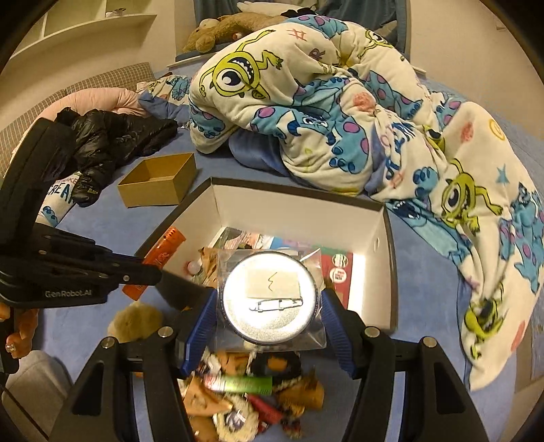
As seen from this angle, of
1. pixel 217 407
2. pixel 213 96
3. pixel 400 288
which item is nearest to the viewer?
pixel 217 407

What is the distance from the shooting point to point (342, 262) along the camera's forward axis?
344 mm

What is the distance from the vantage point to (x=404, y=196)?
43.6 centimetres

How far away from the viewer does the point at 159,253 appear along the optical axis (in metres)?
0.178

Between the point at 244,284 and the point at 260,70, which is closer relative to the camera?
the point at 244,284

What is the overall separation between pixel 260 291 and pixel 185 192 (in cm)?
51.4

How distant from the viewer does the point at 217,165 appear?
66.6 cm

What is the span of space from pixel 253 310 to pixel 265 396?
182 millimetres

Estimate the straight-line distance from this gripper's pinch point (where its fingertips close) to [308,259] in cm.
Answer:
3.3

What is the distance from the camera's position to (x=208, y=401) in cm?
16.5

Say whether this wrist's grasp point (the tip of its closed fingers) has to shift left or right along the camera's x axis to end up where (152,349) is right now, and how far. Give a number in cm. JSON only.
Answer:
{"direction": "left", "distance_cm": 4.4}

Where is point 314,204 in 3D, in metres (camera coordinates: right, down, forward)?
(0.073, -0.048, 0.325)

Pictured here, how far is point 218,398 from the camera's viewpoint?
0.173m

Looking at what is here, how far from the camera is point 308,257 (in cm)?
13.5

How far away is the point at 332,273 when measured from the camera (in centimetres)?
33.0

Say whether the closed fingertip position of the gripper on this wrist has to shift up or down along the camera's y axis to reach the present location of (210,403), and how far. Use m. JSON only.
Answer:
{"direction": "down", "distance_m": 0.143}

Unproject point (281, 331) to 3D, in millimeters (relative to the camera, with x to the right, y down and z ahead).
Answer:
(7, 51, 102)

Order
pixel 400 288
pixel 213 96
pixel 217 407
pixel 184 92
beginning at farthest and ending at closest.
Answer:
pixel 184 92 → pixel 213 96 → pixel 400 288 → pixel 217 407

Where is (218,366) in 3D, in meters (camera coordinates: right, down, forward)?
(-0.063, 0.166, 0.220)

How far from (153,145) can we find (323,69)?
798mm

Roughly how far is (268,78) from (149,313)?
1.722ft

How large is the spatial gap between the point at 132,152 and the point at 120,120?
0.260m

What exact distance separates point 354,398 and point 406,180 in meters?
0.475

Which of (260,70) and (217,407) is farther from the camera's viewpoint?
(260,70)

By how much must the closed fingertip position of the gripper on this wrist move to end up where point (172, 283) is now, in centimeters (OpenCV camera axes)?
(-10.9, 1.9, 8.5)

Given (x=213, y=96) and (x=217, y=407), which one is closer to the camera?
(x=217, y=407)

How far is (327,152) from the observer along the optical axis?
462 millimetres
